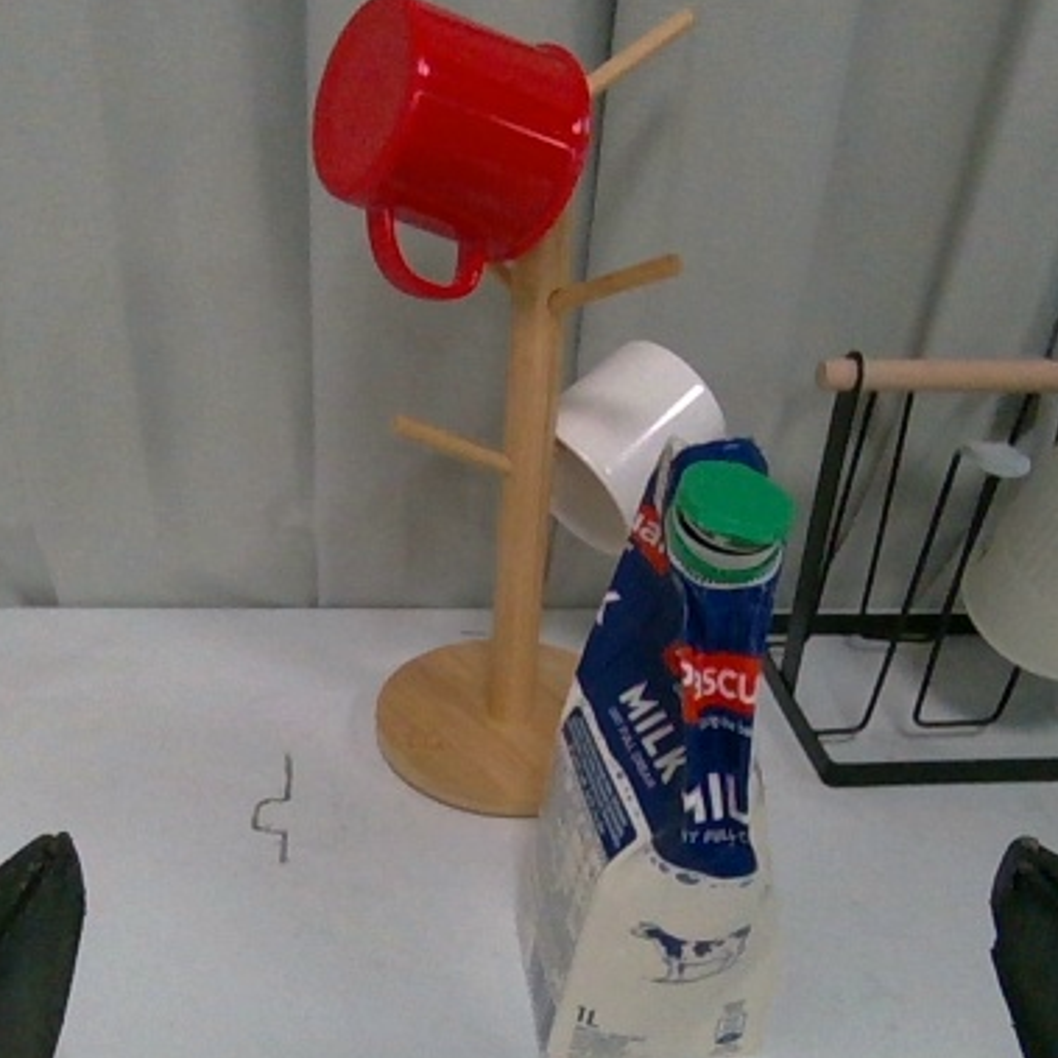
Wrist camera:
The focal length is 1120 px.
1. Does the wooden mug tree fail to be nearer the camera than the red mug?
yes
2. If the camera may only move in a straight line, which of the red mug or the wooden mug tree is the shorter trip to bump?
the red mug
